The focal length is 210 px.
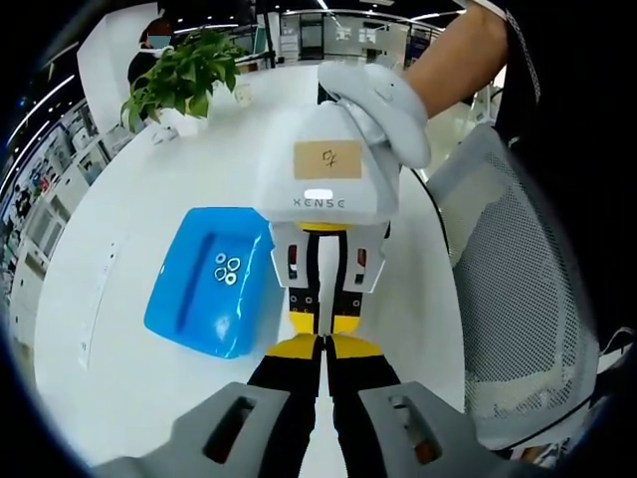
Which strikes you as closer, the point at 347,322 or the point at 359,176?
the point at 359,176

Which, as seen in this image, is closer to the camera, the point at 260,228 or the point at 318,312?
the point at 318,312

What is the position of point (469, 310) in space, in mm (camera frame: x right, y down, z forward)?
(204, 97, 230)

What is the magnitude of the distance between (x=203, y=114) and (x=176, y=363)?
55.9cm

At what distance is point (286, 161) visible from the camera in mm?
77

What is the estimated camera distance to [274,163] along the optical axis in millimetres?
78

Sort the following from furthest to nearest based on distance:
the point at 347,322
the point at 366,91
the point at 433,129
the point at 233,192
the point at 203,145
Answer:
the point at 433,129 > the point at 203,145 > the point at 233,192 > the point at 347,322 > the point at 366,91

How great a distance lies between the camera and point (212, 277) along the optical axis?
0.24 metres

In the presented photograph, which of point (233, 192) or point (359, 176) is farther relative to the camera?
point (233, 192)

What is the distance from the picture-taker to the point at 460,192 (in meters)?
0.30

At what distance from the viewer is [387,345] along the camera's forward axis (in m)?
0.20

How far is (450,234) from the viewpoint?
31.6 centimetres

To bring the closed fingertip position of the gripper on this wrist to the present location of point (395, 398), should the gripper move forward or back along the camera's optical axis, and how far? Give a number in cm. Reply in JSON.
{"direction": "back", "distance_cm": 6.7}

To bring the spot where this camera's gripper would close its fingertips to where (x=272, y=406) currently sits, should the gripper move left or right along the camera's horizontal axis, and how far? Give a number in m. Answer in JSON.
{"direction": "left", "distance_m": 0.018}

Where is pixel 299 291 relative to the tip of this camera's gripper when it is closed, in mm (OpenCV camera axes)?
(-22, -19, 46)

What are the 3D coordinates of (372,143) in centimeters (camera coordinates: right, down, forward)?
(2.1, -4.0, 7.9)

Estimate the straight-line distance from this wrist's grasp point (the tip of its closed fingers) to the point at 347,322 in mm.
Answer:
48

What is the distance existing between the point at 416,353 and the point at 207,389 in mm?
233

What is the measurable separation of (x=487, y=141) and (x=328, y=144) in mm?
316

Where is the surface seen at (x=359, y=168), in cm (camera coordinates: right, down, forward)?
(1.4, -2.6, 7.4)

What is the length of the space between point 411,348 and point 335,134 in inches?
8.54

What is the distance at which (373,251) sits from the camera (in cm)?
14.8

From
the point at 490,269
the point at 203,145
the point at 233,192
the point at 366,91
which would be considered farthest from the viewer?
the point at 203,145

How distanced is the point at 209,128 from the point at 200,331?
58.7 centimetres

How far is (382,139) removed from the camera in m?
0.08

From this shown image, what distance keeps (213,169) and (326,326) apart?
37.1 cm

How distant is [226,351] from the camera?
0.15m
